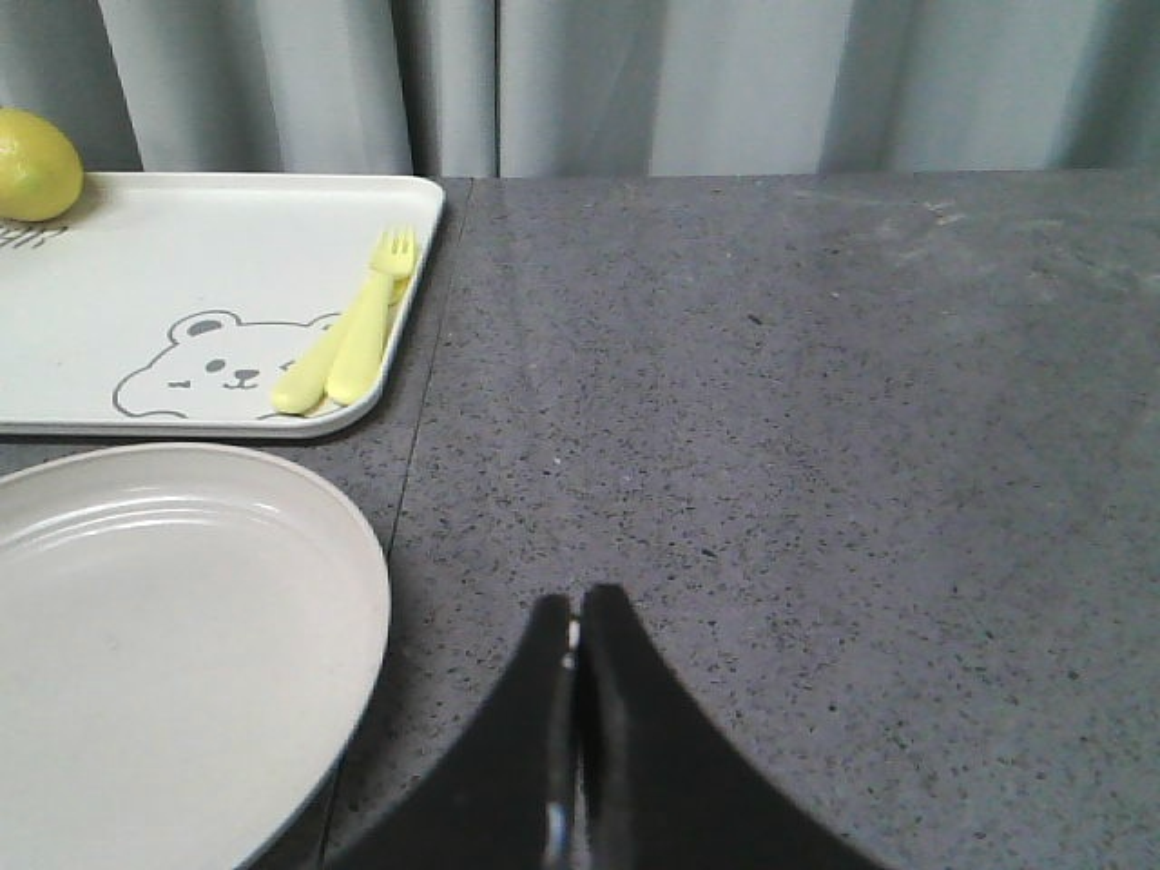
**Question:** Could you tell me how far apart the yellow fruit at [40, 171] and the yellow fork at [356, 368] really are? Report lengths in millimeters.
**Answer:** approx. 270 millimetres

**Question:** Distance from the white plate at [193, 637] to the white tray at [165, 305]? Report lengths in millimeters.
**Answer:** approx. 237 millimetres

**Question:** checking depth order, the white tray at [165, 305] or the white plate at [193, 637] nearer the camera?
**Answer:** the white plate

